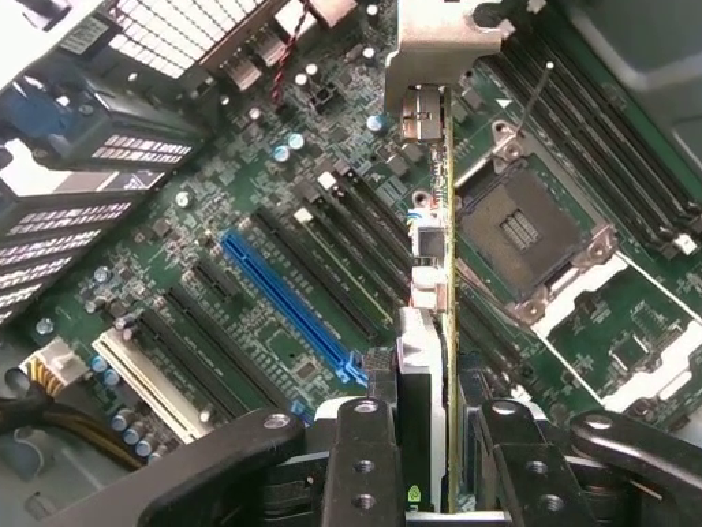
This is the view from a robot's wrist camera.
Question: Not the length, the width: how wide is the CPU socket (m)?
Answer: 0.086 m

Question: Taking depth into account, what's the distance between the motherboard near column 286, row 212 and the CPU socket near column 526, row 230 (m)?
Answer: 0.127 m

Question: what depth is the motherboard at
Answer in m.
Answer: 0.282 m

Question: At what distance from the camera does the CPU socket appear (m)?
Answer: 0.285 m

